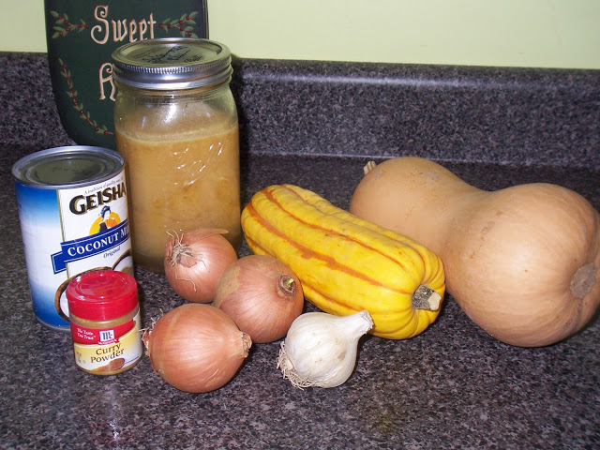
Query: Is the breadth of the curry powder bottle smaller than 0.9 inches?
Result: Nope
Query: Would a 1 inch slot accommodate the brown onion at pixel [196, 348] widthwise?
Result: Nope
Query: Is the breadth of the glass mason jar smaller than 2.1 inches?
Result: Nope
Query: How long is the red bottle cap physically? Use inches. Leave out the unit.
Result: 1.8
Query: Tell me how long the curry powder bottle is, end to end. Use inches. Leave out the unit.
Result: 2.7
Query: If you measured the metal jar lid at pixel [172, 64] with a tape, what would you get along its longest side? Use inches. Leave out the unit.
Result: 3.3
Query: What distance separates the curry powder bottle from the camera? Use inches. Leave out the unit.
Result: 24.4
